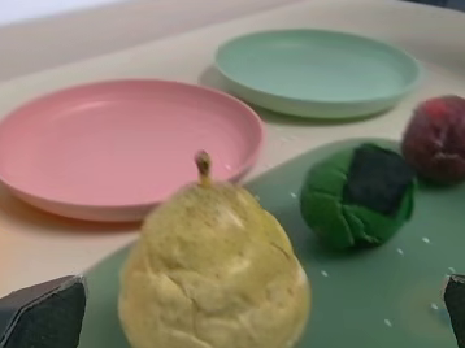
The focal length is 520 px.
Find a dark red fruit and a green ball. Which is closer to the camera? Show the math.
Dark red fruit: pixel (444, 146), depth ≈ 31.0 cm
Green ball: pixel (357, 194), depth ≈ 25.2 cm
Compare the depths: 25.2 < 31.0
Answer: green ball
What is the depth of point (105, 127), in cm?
39.9
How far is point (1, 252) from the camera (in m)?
0.29
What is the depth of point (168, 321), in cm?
17.2
